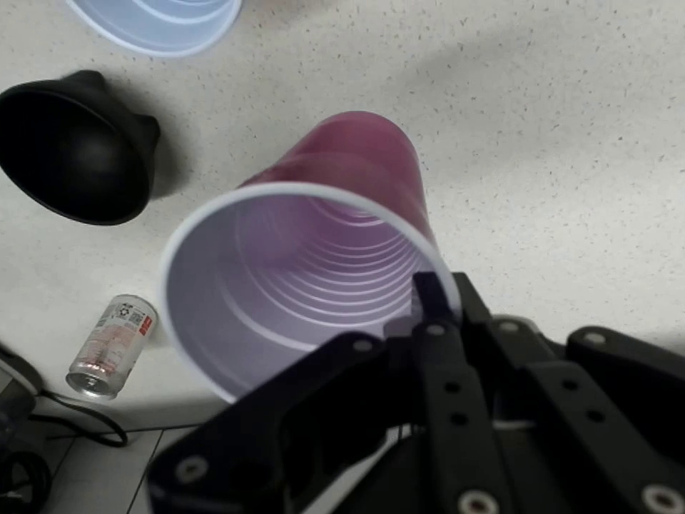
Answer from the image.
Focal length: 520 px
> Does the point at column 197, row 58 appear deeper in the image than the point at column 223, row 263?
Yes
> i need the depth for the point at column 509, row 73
~35.4 cm
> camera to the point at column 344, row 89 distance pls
~38.1 cm
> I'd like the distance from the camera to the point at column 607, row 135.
~37.4 cm
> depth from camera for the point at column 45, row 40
~39.3 cm
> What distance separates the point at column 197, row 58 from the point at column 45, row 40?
~11.9 cm
